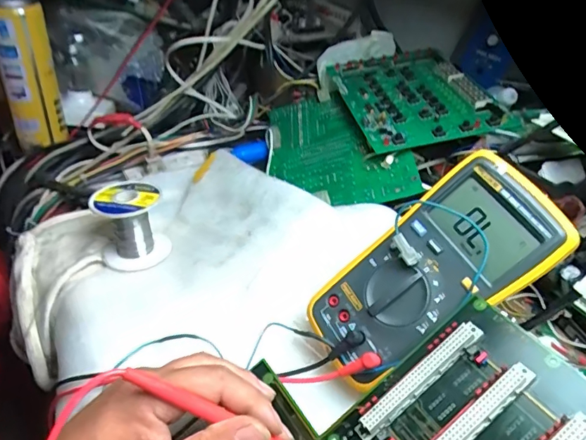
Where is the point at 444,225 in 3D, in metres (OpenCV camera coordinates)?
(0.105, 0.004, 0.331)

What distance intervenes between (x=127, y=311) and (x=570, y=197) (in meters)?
0.408

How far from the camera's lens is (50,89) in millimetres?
611

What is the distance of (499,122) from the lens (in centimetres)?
49.8

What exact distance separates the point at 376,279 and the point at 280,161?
262 millimetres

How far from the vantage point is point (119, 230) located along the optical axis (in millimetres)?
449

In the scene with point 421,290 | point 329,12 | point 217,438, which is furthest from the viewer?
point 329,12

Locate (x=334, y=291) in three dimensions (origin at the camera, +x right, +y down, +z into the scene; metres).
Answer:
(0.031, 0.053, 0.353)

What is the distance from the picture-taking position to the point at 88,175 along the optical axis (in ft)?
1.885

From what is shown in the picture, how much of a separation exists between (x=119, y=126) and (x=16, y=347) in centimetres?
29.4

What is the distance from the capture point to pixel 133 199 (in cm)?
44.4

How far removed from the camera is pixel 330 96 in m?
0.615

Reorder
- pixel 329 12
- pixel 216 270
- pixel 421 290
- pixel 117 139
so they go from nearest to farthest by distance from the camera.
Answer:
pixel 421 290
pixel 216 270
pixel 117 139
pixel 329 12

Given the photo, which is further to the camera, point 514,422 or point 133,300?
point 133,300

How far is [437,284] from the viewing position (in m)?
0.318

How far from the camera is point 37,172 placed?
56.7 centimetres

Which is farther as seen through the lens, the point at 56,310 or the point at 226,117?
the point at 226,117

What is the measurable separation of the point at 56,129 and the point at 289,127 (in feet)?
1.033

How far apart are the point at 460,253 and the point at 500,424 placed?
106mm

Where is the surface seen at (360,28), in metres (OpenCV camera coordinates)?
(0.105, -0.295, 0.738)

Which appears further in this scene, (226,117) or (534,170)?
(226,117)

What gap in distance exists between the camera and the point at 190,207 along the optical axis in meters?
0.518

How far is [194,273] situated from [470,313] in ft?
0.789
